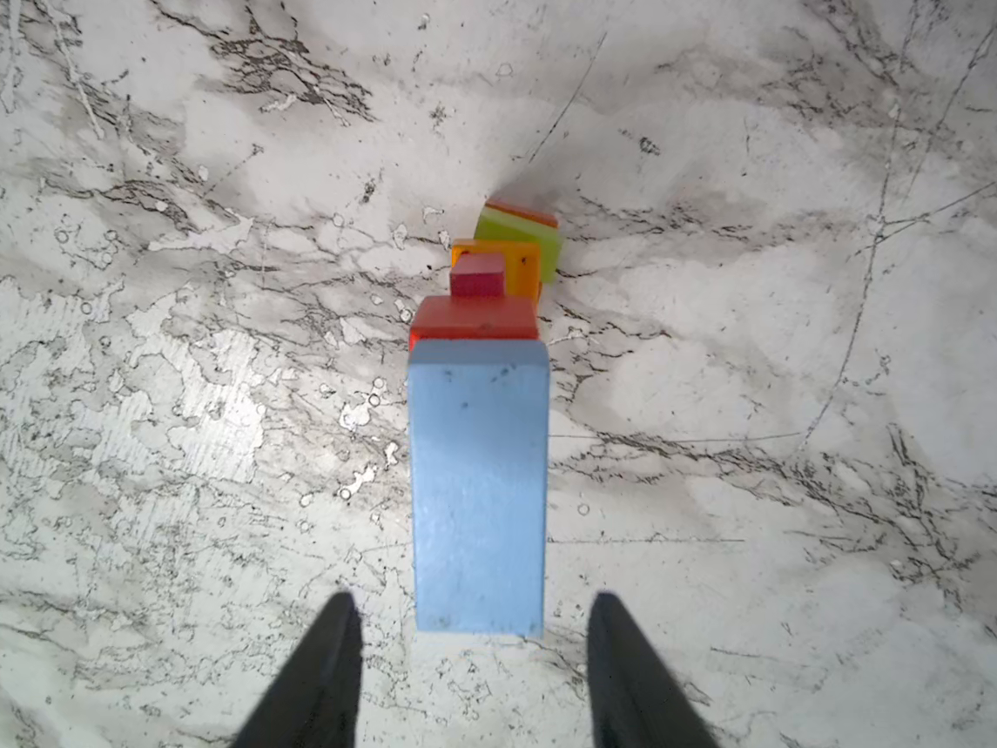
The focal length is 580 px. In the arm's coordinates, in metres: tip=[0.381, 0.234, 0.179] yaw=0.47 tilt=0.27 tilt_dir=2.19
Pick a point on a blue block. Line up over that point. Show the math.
Blue block: at (477, 482)
Where the gripper would land: (476, 521)
Error right in the image ≈ 0.001 m
Error up in the image ≈ 0.008 m
Image right, in the arm's axes = (cos(yaw), sin(yaw)) = (cos(0.47), sin(0.47)) = (0.892, 0.453)
Image up, in the arm's axes = (-sin(yaw), cos(yaw)) = (-0.453, 0.892)
Move = error right · image right + error up · image up = 0.001 · (0.892, 0.453) + 0.008 · (-0.453, 0.892) = (-0.003, 0.008) m
Goal = tip + move = (0.381, 0.234) + (-0.003, 0.008) = (0.378, 0.242) m
Length of the move = √((-0.003)² + 0.008²) = 0.009 m
Lined up to begin with (within 0.02 m)? 0.009 < 0.02, so yes
